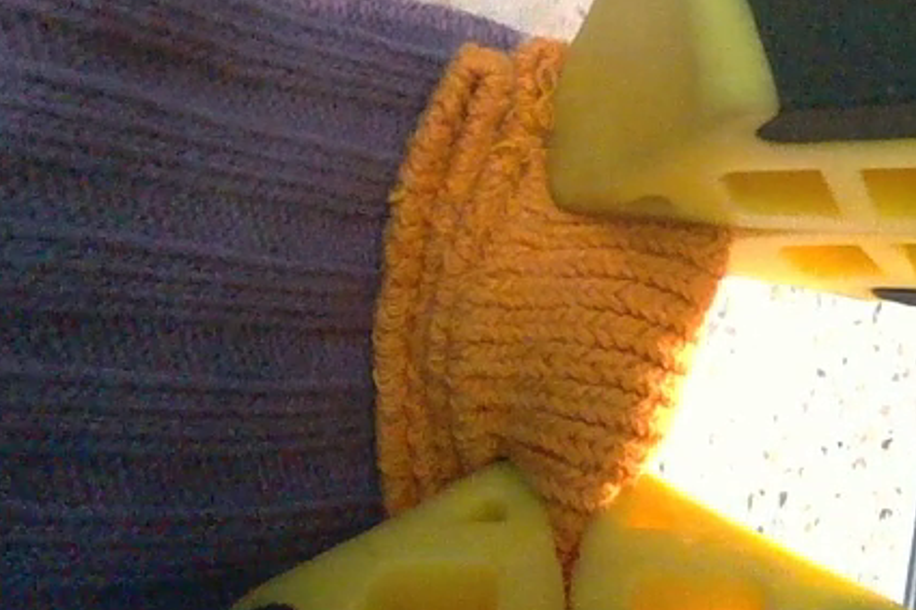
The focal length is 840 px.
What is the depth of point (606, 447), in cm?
7.8
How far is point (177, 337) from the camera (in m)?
0.077
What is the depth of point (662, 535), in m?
0.075
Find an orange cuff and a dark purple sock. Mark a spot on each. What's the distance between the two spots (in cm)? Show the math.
Orange cuff: pixel (533, 300), depth: about 8.3 cm
Dark purple sock: pixel (104, 259), depth: about 7.3 cm
Gap in the image plane: about 3.8 cm
Depth gap = 8.3 - 7.3 = 1.0 cm
Distance = sqrt(gap in the image plane^2 + depth gap^2) = sqrt(3.8^2 + 1.0^2) = 3.9 cm
